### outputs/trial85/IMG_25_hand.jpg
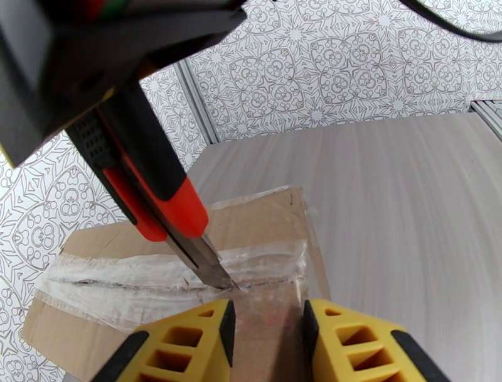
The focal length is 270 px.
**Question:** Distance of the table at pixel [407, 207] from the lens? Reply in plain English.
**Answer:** It's about 322 mm away.

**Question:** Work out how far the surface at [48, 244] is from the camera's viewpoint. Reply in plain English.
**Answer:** I'd estimate 289 mm.

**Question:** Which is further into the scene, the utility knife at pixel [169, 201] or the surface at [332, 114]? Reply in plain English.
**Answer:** That would be the surface at [332, 114].

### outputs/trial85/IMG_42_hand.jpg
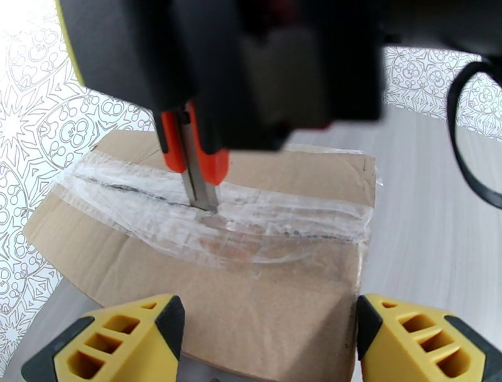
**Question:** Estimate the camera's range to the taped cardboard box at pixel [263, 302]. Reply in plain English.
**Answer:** Estimated at 101 mm.

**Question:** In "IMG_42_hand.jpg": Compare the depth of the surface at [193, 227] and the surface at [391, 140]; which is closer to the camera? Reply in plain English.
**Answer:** I'd say the surface at [193, 227].

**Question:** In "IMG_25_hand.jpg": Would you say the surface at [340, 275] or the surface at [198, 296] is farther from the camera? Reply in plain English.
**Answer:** Farther: the surface at [340, 275]

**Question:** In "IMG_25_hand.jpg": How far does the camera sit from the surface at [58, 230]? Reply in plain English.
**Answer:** 312 mm or so.

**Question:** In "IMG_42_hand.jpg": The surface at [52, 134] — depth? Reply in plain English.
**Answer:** Roughly 252 mm.

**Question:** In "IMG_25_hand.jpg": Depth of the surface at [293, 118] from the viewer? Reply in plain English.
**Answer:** It's about 661 mm away.

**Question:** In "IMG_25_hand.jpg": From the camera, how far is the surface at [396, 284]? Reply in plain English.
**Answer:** Depth: 243 mm.

